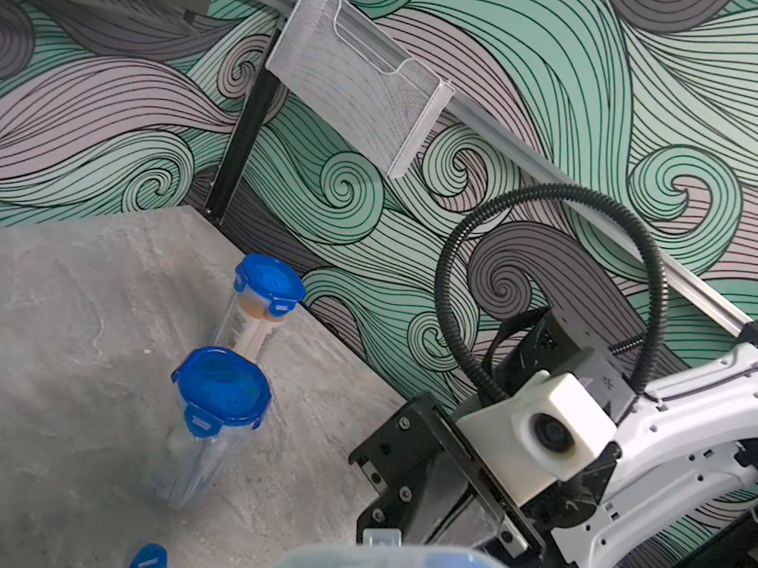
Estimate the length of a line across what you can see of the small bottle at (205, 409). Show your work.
Physical span ≈ 15.0 cm
Edges: (147, 480), (247, 361)
Apparent span = sqrt((247 - 147)^2 + (480 - 361)^2) = 155 px
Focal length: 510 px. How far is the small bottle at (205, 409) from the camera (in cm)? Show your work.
Depth = focal length * physical span / apparent span = 510 * 15.0 / 155 = 49.4 cm
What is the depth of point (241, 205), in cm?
99.6
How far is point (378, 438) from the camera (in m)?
0.29
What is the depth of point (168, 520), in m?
0.50
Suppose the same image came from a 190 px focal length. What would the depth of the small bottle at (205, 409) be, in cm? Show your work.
Depth = focal length * physical span / apparent span = 190 * 15.0 / 155 = 18.4 cm
